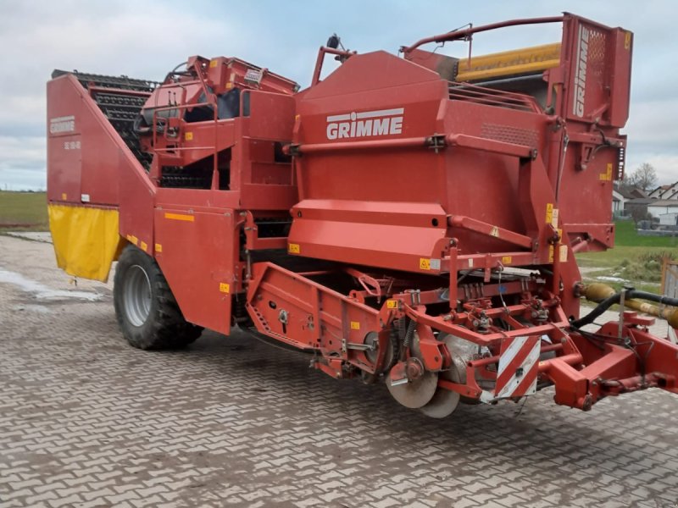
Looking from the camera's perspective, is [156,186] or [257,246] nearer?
[257,246]

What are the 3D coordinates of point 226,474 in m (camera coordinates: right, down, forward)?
(-0.68, 1.33, 3.99)

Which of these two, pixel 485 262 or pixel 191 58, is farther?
pixel 191 58

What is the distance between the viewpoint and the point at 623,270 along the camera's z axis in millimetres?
15000

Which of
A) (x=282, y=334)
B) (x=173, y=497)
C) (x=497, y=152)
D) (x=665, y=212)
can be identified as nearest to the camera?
(x=173, y=497)

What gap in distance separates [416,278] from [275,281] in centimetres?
121

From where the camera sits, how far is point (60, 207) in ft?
27.2

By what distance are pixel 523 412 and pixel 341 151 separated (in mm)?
2564

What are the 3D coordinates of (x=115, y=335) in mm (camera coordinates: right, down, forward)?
(-2624, 961, 7785)

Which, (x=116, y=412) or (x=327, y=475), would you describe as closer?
(x=327, y=475)

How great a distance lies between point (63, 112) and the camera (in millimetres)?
7965

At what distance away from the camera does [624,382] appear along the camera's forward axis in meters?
4.21

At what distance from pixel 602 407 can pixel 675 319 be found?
1434mm

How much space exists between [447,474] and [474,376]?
62 cm

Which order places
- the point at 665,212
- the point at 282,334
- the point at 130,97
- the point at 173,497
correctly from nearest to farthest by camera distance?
the point at 173,497 < the point at 282,334 < the point at 130,97 < the point at 665,212

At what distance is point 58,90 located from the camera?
26.2ft

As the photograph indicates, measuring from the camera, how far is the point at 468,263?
179 inches

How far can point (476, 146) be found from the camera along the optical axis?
4.52 metres

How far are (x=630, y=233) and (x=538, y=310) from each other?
110 ft

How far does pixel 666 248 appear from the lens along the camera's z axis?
2248 centimetres

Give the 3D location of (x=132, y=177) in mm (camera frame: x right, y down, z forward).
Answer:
(-2167, -805, 6957)

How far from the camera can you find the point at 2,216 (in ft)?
96.6

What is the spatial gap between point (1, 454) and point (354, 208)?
2.95m
